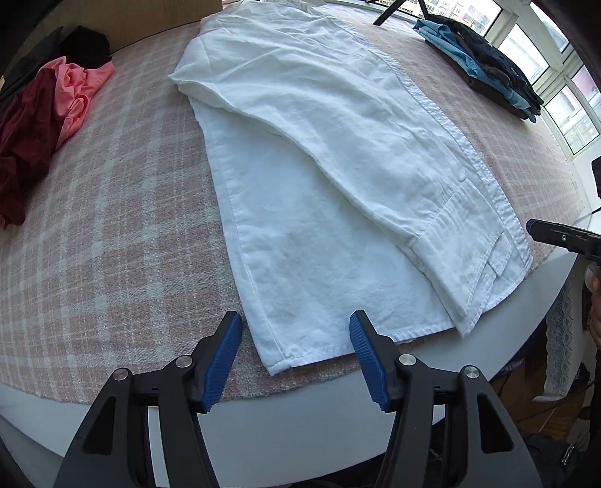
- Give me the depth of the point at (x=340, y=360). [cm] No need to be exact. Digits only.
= 12
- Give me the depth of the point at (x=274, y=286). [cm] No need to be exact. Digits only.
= 12
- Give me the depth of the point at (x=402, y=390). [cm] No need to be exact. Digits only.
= 6
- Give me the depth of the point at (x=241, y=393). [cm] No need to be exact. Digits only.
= 11
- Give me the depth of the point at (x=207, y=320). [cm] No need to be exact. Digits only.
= 12
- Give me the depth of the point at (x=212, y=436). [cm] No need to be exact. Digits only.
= 10
